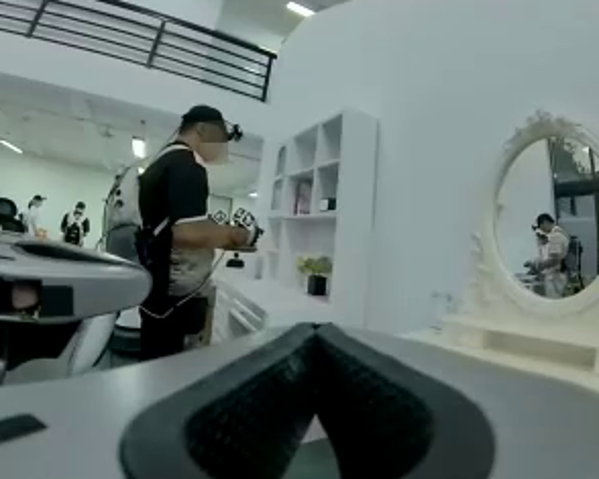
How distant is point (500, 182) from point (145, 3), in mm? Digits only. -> 4529
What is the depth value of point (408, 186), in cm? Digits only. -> 152.0
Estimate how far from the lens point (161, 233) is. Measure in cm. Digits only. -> 117.8
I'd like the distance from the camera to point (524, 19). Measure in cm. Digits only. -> 89.5
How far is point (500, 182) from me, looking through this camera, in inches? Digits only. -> 41.3
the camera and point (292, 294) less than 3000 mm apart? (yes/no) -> yes
